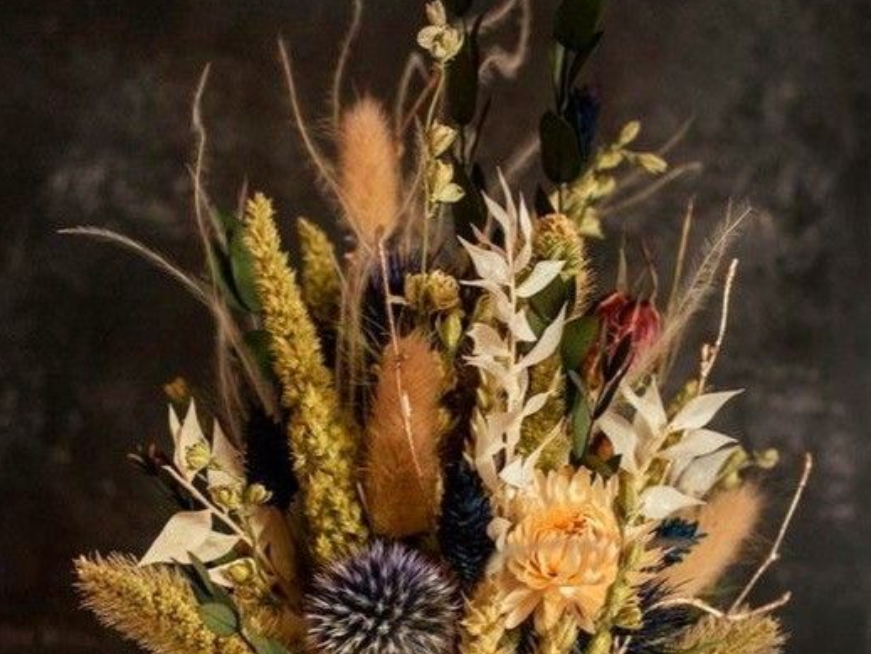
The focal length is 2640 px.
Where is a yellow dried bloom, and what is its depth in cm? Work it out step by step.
Pixel: (308, 397)
Opposite edges: (254, 195), (345, 555)
Span in pixels = sqrt((345 - 254)^2 + (555 - 195)^2) = 371 px
Real span: about 9.8 cm
Depth = focal length * real span / span in pixels = 2640 * 9.8 / 371 = 69.7 cm
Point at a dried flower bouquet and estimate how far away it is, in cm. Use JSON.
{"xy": [444, 574], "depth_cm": 69.1}
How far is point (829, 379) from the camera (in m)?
0.895
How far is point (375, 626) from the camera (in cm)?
68.1
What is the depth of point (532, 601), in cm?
68.3
